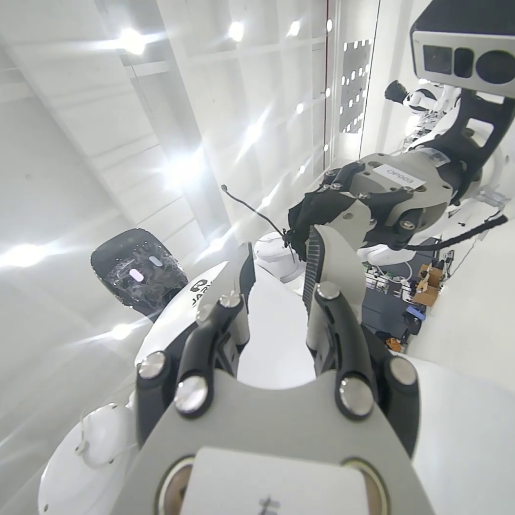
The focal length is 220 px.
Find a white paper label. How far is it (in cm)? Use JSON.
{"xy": [385, 170], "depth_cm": 16.9}
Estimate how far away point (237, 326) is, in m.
0.081
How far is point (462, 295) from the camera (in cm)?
283.3
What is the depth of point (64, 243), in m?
3.245
